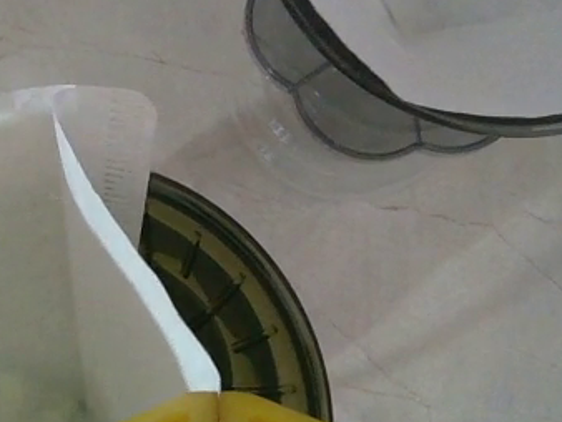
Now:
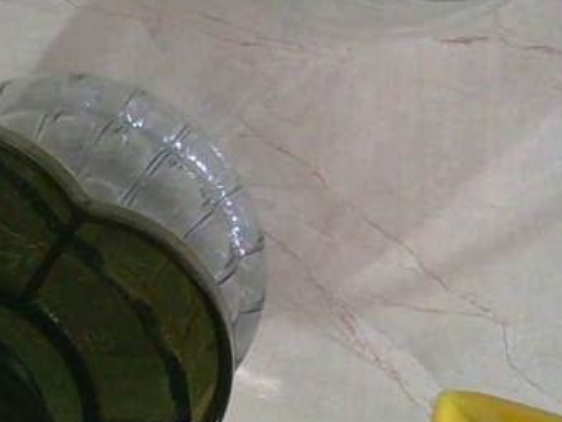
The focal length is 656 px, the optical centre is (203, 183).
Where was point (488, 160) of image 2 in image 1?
[411, 286]
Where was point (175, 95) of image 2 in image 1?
hidden
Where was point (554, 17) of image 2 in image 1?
[448, 198]
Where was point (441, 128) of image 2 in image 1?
[380, 263]
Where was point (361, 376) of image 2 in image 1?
out of view
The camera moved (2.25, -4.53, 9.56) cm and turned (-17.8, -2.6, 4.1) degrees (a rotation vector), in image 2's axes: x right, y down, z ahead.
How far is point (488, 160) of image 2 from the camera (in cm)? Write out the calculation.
Match in image 1: (411, 286)
Lens distortion: small
Without the rotation = (411, 286) rotated by (17.8, 2.6, -4.1) degrees = (445, 64)
Shift in y = 64 − 160 = -96 px
Pixels from centre = 64 − 183 = -119 px
Depth = (focal length × move down − pixels from centre × move ahead) / shift = (656 × (-4.53) − (-119) × 9.56) / (-96) = (-2971.68 − (-1137.64)) / (-96) = -1834.04 / (-96) = 19.1 cm
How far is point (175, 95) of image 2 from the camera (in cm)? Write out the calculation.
Match in image 1: hidden, so can't triangulate
Depth ≈ 19.3 cm
